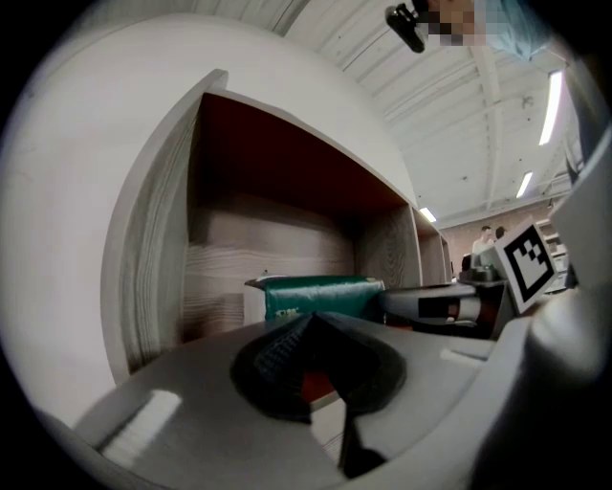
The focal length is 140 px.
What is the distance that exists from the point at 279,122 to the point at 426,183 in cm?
328.3

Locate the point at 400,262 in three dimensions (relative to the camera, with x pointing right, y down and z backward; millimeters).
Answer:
(161, 32, -223)

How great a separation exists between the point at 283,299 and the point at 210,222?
0.149 metres

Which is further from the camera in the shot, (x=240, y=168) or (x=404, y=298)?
(x=240, y=168)

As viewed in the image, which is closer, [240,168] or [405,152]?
[240,168]

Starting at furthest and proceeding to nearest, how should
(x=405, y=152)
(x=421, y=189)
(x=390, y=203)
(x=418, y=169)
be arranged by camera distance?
(x=421, y=189), (x=418, y=169), (x=405, y=152), (x=390, y=203)

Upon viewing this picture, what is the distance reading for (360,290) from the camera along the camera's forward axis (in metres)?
0.135

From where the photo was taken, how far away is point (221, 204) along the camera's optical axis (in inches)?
7.24

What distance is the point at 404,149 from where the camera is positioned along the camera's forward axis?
1589 mm

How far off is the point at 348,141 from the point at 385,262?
1.389 feet

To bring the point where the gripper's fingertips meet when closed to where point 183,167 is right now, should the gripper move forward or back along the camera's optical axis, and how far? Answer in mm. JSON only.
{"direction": "back", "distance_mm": 24}

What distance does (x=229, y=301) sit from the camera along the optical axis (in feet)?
0.547

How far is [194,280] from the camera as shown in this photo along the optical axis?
5.82 inches

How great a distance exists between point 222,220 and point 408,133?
2.257 m

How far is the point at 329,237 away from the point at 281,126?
212 millimetres

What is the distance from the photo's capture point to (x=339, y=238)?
298 millimetres

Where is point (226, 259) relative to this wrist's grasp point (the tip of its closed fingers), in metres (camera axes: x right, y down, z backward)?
(-0.114, -0.033, -0.065)

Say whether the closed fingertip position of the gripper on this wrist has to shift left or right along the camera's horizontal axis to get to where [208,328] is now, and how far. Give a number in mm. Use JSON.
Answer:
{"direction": "left", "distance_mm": 129}

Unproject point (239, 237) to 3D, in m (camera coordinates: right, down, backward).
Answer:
(-0.094, -0.009, -0.191)

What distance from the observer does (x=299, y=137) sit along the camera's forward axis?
114 mm

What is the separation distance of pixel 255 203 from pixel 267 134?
118mm

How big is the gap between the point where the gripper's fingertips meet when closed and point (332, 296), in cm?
1.8

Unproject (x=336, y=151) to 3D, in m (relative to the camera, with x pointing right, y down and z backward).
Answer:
(0.030, -0.093, -0.129)

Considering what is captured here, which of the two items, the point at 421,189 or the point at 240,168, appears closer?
the point at 240,168

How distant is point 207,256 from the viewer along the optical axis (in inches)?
6.41

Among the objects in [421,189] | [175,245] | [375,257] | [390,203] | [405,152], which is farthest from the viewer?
[421,189]

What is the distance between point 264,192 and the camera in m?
0.209
